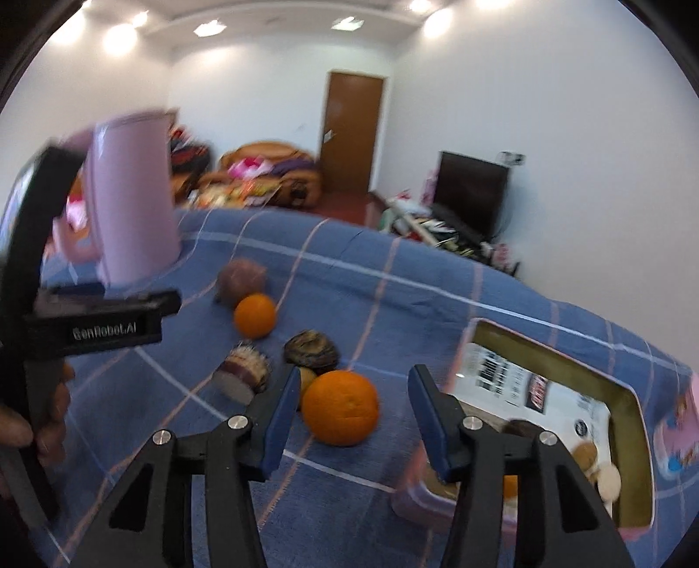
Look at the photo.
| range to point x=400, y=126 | 2.970 m. |
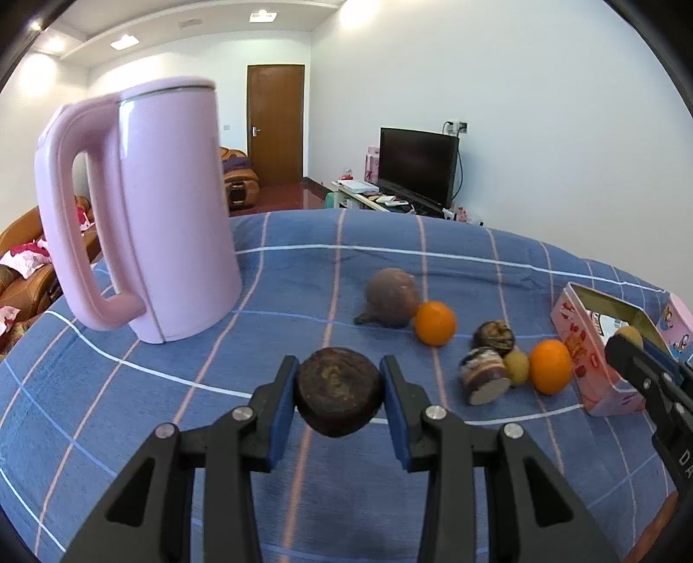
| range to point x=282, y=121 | 3.422 m. |
